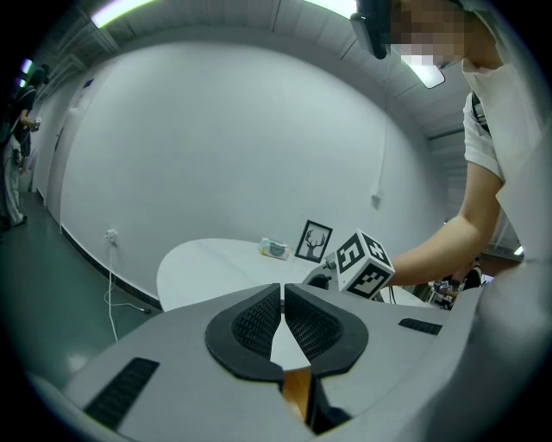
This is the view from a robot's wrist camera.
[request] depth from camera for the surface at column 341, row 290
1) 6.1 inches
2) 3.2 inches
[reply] 1
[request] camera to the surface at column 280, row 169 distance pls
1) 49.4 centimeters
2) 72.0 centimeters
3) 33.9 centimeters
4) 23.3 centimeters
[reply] 2
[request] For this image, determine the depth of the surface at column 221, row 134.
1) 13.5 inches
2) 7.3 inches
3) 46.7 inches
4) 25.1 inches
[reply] 4
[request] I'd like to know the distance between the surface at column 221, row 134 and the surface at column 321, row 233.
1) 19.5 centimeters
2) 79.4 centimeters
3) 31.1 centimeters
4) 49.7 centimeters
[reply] 2
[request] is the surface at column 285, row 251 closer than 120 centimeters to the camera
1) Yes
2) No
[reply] 1
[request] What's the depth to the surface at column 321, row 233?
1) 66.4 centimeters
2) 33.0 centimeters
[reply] 1
